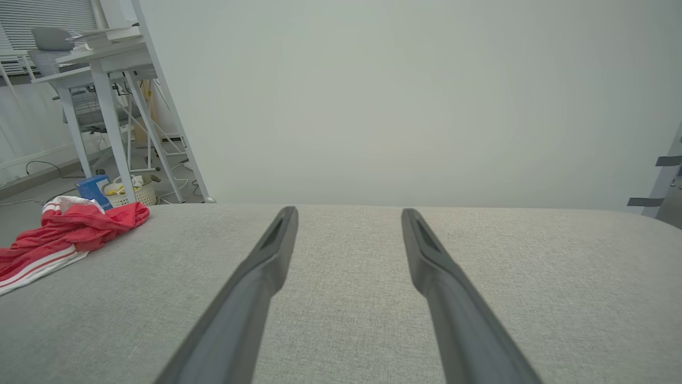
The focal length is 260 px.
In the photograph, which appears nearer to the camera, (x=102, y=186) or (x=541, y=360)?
(x=541, y=360)

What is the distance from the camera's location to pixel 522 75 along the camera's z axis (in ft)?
1.60

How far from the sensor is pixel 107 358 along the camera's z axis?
9.84 inches

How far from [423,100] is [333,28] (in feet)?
0.80

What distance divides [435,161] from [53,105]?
10.549 ft

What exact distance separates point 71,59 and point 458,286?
1328 mm

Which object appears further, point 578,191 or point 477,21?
point 578,191

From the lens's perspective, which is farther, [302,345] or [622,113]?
[622,113]

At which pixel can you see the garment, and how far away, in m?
(64, 234), 0.399 m

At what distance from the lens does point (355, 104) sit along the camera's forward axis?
603mm

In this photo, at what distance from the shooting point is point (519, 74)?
48.8 cm

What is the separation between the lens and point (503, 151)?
560 millimetres

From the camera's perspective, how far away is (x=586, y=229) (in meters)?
0.36

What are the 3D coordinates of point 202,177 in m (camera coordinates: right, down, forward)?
(-0.459, -0.046, 0.864)

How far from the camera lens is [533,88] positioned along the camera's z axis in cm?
49.2

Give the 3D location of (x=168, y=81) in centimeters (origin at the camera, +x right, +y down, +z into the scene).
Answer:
(-48.8, -31.0, 72.6)

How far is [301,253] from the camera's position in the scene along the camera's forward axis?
1.183 feet

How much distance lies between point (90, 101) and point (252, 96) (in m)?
2.21
